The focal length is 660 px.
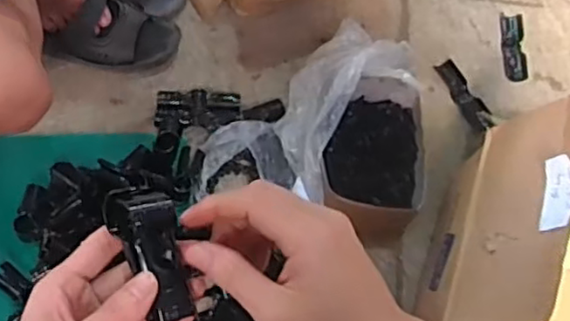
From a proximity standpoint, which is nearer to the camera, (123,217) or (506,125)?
(123,217)

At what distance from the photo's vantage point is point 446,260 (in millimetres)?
878

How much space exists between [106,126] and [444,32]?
585 mm

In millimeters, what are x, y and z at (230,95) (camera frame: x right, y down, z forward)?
(-87, -99, 1025)

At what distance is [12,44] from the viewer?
2.139 ft

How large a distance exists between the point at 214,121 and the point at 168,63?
142mm

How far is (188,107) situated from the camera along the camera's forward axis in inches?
39.52

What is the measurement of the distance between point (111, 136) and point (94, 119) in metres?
0.04

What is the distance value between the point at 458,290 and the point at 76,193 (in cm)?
49.7

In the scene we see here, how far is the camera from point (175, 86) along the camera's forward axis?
1065mm

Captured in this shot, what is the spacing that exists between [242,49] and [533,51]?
0.47 metres

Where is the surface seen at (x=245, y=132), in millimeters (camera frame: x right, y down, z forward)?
(-62, -41, 988)

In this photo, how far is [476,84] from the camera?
3.739 ft

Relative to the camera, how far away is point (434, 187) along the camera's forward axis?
1076 mm

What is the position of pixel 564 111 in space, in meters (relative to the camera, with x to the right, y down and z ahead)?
(0.316, -0.054, 0.853)

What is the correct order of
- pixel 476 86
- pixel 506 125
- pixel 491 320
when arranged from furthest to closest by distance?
pixel 476 86 > pixel 506 125 > pixel 491 320

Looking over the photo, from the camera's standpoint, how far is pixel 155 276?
374mm

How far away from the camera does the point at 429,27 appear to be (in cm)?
118.4

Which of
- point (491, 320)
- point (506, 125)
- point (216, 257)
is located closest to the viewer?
point (216, 257)

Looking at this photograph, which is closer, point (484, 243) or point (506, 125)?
point (484, 243)

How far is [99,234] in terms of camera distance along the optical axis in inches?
15.69

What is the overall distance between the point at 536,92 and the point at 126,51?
0.65 meters

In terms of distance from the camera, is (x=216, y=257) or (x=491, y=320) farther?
(x=491, y=320)
